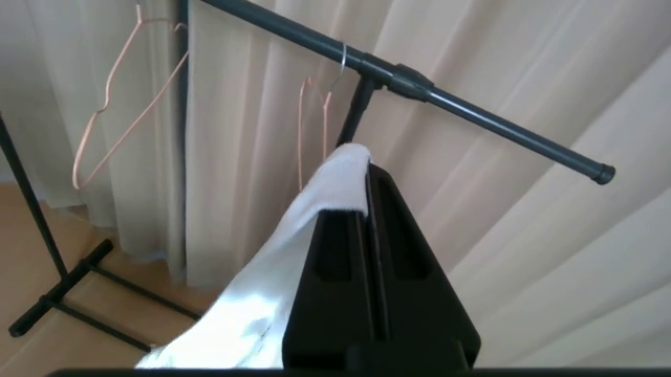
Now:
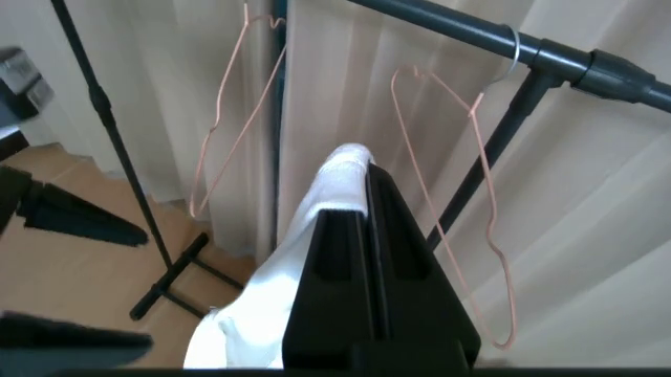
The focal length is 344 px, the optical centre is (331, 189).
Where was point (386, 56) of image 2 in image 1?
[277, 64]
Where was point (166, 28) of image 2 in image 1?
[65, 23]
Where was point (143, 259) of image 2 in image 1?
[31, 269]
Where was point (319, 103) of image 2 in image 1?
[222, 105]
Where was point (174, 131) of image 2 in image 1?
[74, 129]
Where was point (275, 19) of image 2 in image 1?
[175, 23]
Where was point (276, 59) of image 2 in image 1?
[179, 60]
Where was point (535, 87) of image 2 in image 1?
[365, 89]
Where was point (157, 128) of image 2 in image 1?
[55, 126]
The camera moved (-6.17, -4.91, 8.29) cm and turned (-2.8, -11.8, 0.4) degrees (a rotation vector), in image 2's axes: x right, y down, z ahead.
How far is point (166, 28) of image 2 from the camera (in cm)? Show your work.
In image 1: (65, 23)
Lens distortion: small
Corrected for the turn = (65, 23) rotated by (2.8, 11.8, -0.4) degrees = (158, 25)
Disparity in x = 158 - 166 = -8 px, too small to triangulate
Estimated depth: about 78.5 cm
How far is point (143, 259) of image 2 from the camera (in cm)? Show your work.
In image 1: (31, 269)
Lens distortion: small
Corrected for the turn = (31, 269) rotated by (2.8, 11.8, -0.4) degrees = (140, 243)
Disparity in y = 243 - 259 = -16 px
Pixels from centre = 243 - 189 = 54 px
Depth = (focal length * move down - pixels from centre * move ahead) / disparity = (344 * (-4.91) - 54 * 8.29) / (-16) = (-1689.04 - 447.66) / (-16) = -2136.7 / (-16) = 133.5 cm
